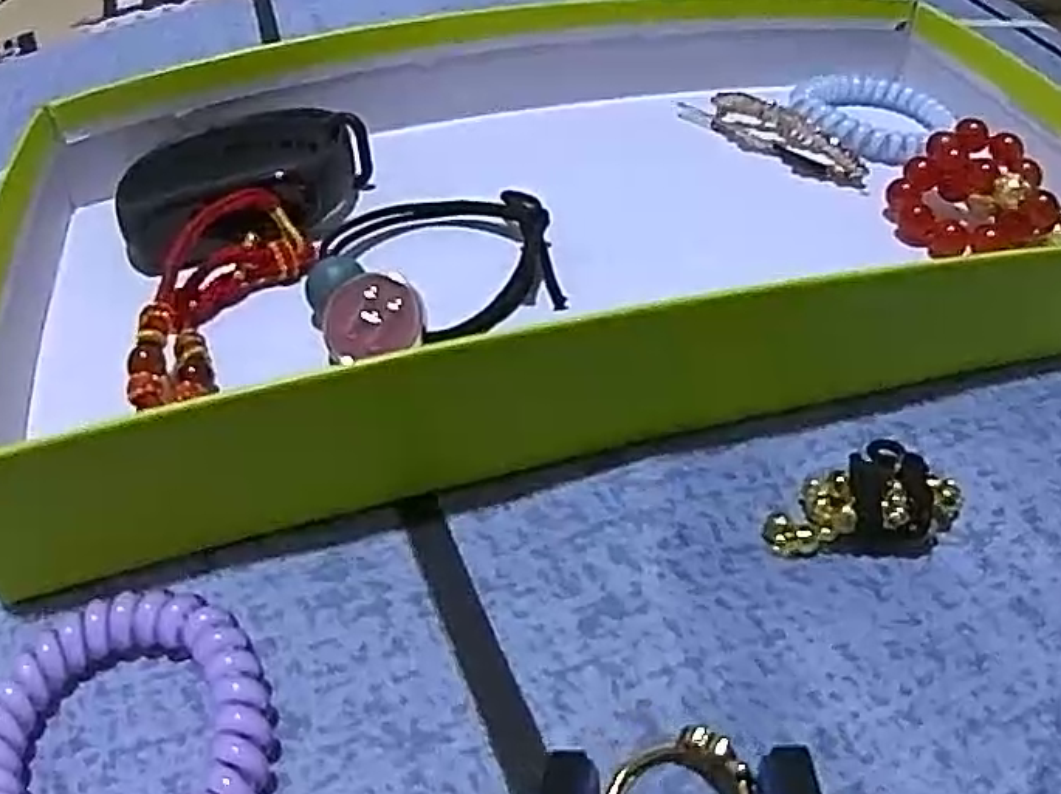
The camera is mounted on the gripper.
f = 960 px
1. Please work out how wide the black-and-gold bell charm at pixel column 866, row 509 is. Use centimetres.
1.9
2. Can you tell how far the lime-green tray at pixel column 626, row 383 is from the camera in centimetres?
15.9
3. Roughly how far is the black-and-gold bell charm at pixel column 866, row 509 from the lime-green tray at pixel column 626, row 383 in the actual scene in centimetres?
4.6
